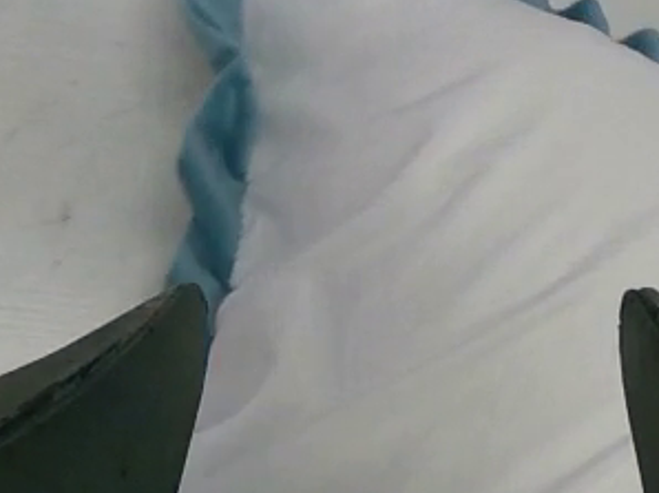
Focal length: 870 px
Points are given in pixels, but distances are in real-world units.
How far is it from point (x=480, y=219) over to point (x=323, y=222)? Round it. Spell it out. two inches
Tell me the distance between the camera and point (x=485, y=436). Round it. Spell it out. eleven inches
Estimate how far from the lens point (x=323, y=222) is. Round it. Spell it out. twelve inches
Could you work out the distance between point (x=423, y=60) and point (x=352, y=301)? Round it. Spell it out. four inches
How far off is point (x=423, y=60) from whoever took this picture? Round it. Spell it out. twelve inches
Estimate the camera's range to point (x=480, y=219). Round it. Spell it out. eleven inches
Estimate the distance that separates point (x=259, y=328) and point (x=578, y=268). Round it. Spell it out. four inches
